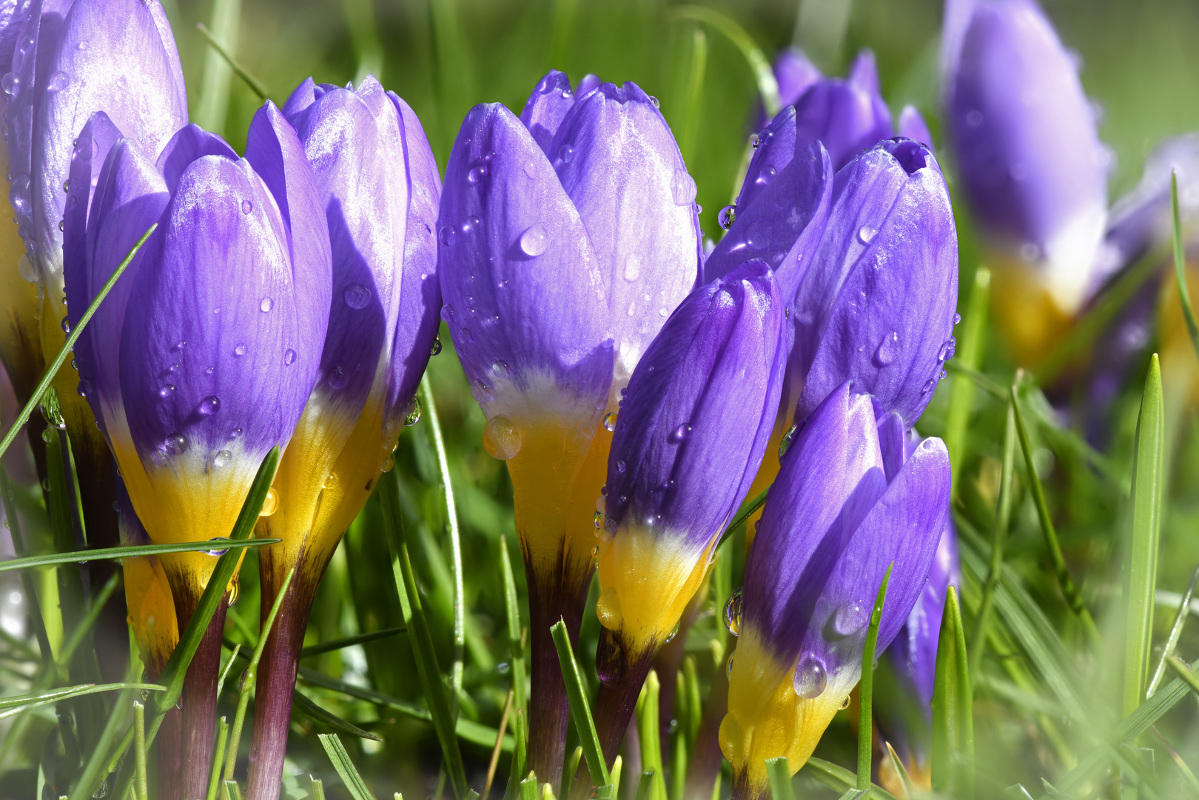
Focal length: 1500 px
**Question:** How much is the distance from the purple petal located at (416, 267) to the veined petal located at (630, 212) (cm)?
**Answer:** Close to 2.3 cm.

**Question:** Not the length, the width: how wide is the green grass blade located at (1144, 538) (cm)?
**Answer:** roughly 0.3 cm

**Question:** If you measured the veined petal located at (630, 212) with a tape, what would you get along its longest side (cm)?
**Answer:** About 3.2 cm, I think.

